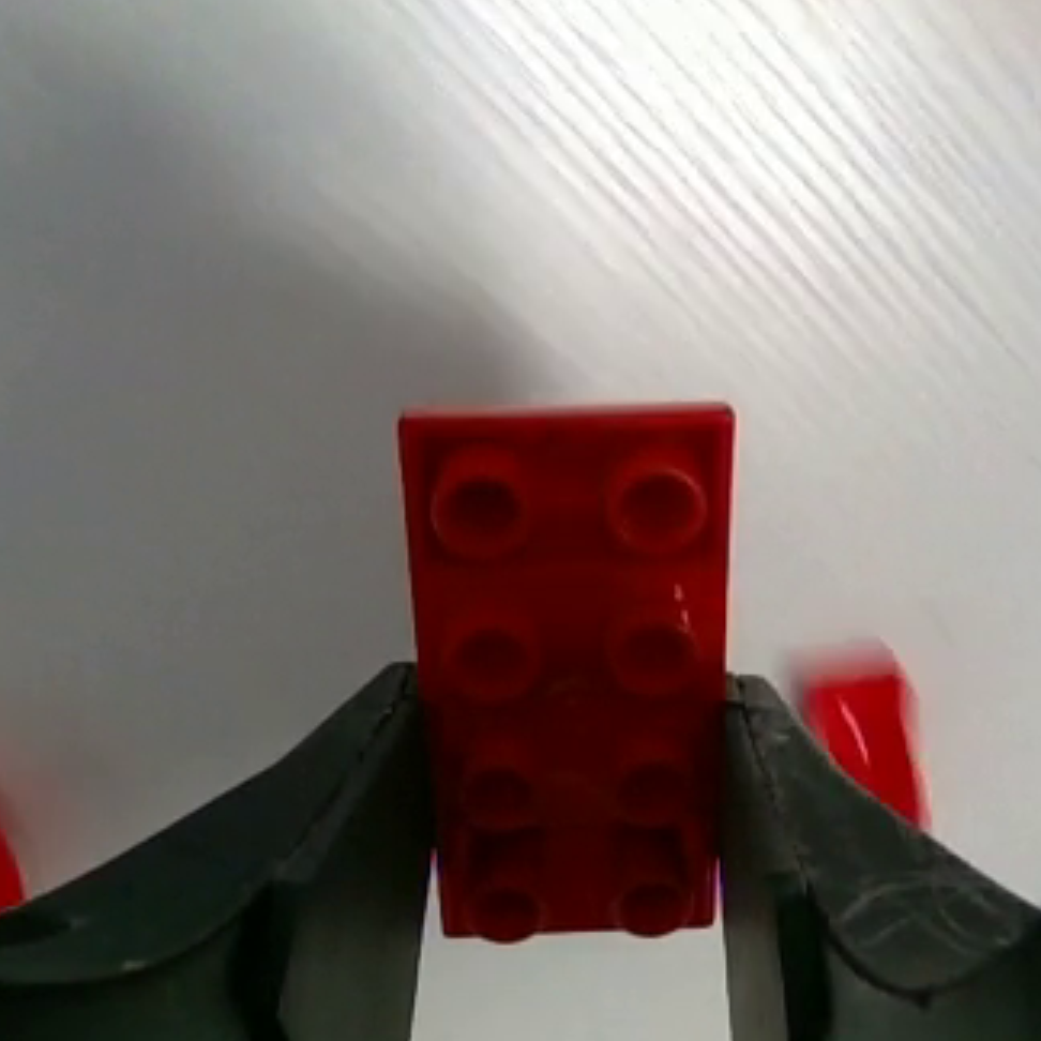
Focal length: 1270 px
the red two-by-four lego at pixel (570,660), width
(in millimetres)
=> 31 mm
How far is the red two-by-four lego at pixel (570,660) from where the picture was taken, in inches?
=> 5.0 in
